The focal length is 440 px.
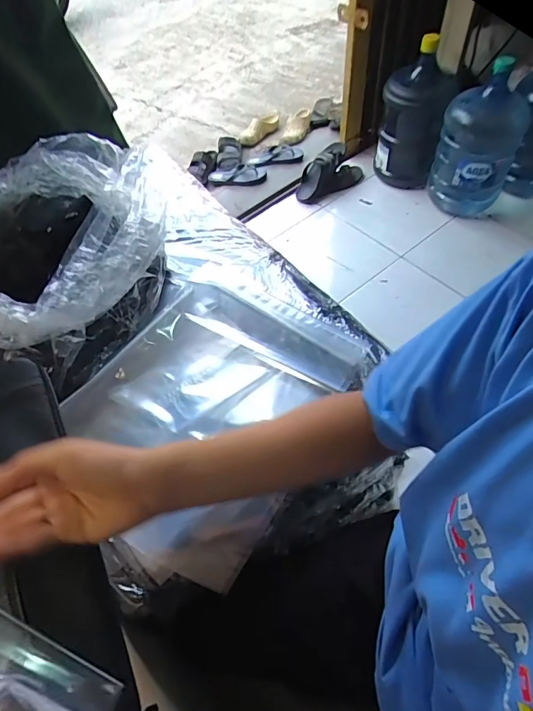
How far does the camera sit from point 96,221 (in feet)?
1.975

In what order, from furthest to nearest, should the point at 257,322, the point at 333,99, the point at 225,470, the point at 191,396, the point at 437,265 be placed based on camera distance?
the point at 333,99, the point at 437,265, the point at 257,322, the point at 191,396, the point at 225,470

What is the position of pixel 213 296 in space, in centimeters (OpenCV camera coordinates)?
(-8.9, -9.9, 73.2)

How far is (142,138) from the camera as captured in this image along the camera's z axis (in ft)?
8.113

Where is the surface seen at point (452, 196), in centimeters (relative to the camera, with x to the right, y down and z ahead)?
(67.2, -57.3, 157.0)

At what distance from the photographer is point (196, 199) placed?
0.922 m

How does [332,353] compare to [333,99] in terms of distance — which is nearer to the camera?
[332,353]

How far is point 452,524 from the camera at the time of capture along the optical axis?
0.301 meters

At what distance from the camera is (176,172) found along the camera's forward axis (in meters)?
1.015

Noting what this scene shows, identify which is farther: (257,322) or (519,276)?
(257,322)

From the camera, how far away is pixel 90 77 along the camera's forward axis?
3.296 feet

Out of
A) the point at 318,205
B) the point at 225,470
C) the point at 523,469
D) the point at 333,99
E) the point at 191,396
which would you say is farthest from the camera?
the point at 333,99

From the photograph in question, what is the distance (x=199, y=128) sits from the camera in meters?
2.383

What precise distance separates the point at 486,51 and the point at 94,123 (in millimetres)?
1375

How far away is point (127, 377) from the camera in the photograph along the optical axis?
0.647 m

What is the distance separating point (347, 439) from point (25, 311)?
434 mm

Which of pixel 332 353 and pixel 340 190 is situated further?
pixel 340 190

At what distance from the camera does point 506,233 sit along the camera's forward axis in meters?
1.598

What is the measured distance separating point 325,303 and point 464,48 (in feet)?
4.390

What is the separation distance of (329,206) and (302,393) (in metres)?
1.309

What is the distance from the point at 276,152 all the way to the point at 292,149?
7.0cm

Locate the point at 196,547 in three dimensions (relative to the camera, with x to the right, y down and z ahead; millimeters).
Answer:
(-87, 238, 541)

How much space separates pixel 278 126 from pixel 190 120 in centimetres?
65.7
